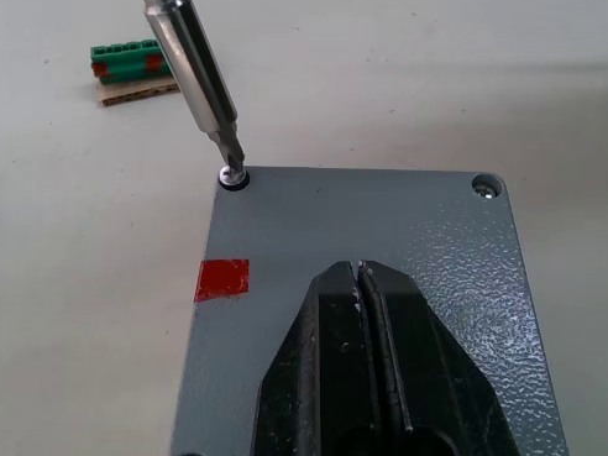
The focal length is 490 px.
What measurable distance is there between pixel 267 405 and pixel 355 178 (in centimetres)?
7.6

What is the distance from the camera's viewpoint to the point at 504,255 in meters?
0.113

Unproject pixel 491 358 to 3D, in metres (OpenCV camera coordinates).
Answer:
(0.039, 0.027, 0.098)

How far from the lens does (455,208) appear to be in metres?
0.121

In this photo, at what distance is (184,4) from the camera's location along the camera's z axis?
0.094 metres

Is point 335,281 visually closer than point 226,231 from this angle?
Yes

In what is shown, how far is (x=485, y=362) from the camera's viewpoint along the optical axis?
9.8 centimetres

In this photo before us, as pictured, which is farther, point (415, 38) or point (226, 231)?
point (415, 38)

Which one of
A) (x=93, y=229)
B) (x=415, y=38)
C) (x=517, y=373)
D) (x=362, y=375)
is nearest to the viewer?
(x=362, y=375)

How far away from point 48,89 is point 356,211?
181mm

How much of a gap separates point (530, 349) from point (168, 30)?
97 mm

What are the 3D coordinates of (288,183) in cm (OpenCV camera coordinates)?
(-0.4, -1.1, 12.6)

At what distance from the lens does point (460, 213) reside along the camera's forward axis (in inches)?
4.74

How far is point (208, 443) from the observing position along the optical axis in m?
0.089

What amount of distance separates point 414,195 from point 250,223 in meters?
0.042

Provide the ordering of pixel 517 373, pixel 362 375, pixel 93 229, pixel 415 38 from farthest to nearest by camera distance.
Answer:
1. pixel 415 38
2. pixel 93 229
3. pixel 517 373
4. pixel 362 375

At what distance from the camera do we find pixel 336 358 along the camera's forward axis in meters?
0.065

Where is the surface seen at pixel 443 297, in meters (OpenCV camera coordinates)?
(0.031, 0.015, 0.107)

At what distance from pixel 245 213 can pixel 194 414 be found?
0.049m

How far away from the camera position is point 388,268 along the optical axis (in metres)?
0.091

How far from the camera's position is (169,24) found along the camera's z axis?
0.309 ft

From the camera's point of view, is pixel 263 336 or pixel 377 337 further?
pixel 263 336

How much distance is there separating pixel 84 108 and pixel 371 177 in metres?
0.156
